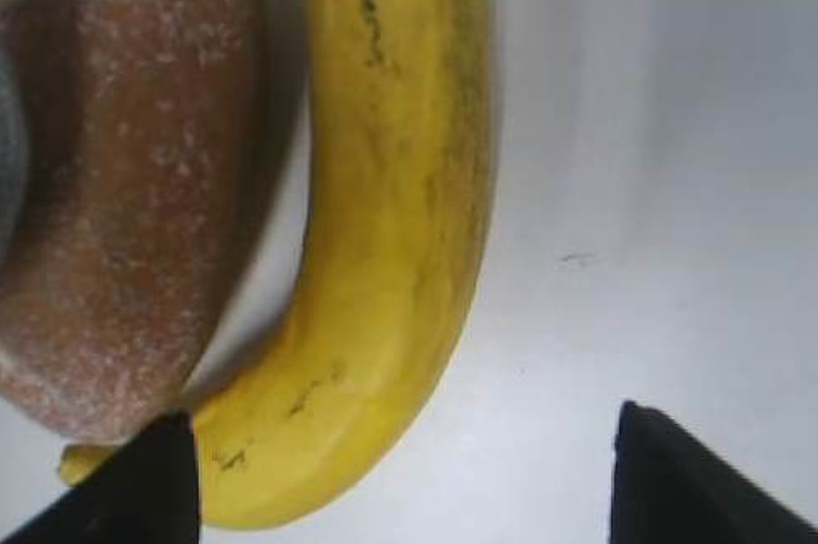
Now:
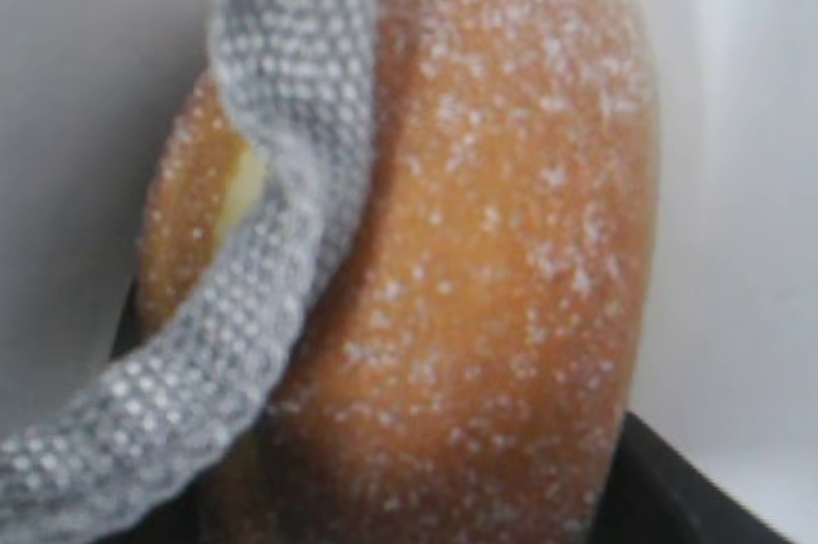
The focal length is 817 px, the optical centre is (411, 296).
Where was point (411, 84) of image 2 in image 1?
[71, 38]
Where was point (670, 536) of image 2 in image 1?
on the gripper
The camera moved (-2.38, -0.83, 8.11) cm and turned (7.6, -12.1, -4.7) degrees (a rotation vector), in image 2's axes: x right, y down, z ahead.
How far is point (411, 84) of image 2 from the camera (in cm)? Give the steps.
Match in image 1: (71, 38)
Lens distortion: small
Corrected for the turn = (71, 38) rotated by (-7.6, 12.1, 4.7) degrees = (283, 147)
Disparity in x = 283 - 411 = -128 px
Pixels from centre = 283 - 411 = -128 px
Depth = (focal length * move right - pixels from centre * move ahead) / disparity = (817 * (-2.38) - (-128) * 8.11) / (-128) = (-1944.46 - (-1038.08)) / (-128) = -906.38 / (-128) = 7.1 cm
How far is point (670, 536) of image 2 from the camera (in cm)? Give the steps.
Match in image 1: it moves with the camera, so can't triangulate
Estimated depth ≈ 8.9 cm
